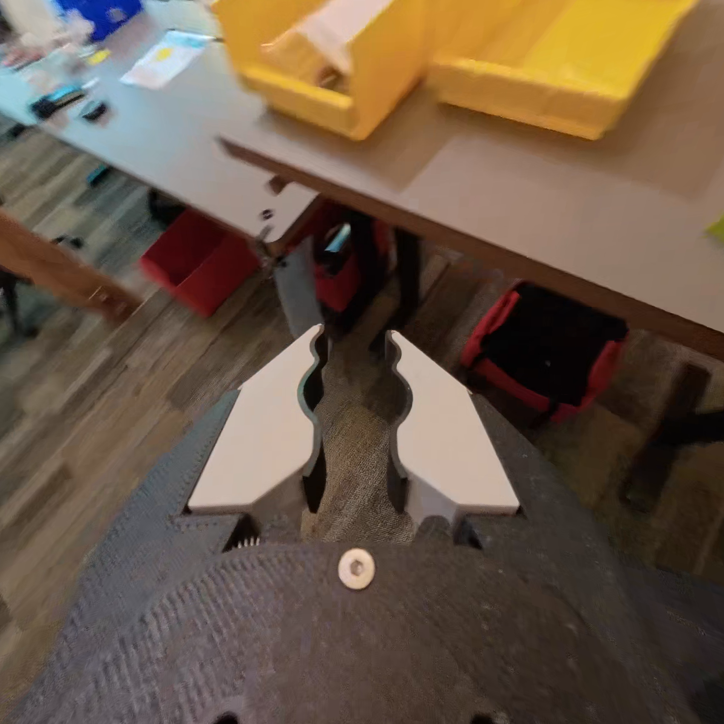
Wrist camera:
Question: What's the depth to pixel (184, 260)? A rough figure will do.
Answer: 158 centimetres

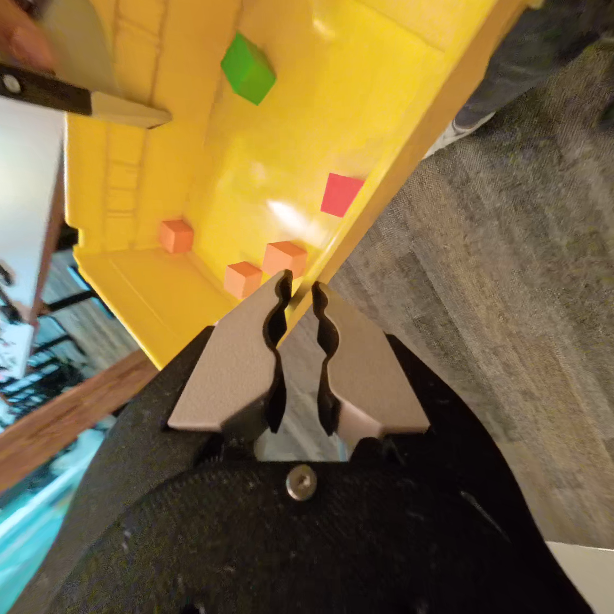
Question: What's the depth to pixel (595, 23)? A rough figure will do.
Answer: 26 centimetres

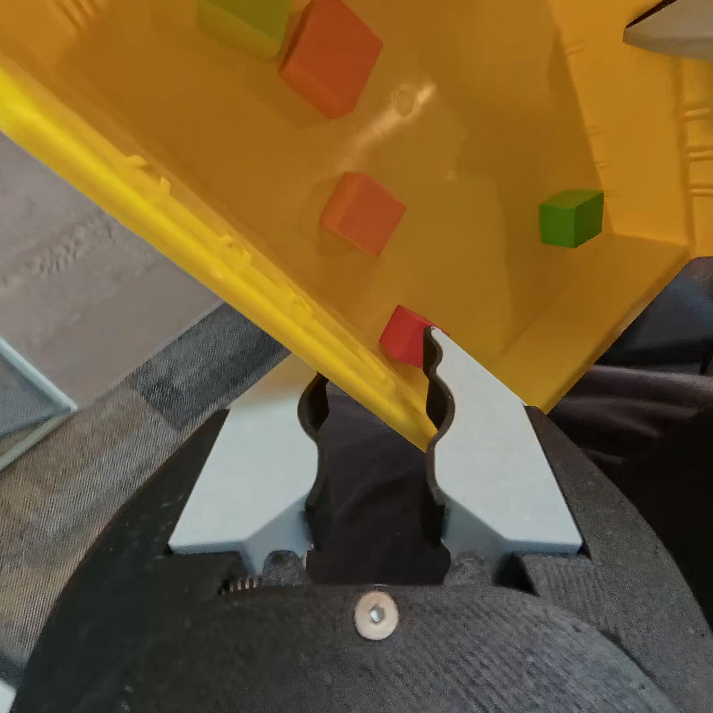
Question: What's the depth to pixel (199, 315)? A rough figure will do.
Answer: 105 centimetres

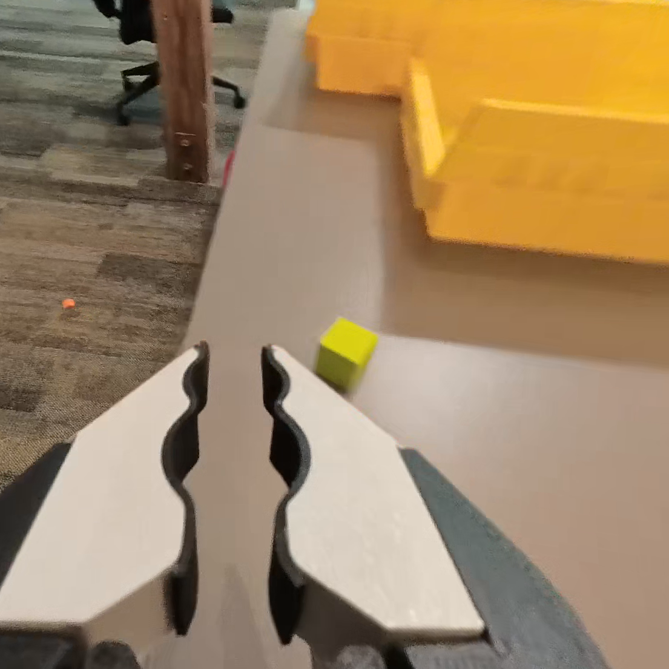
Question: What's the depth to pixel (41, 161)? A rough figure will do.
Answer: 214 centimetres

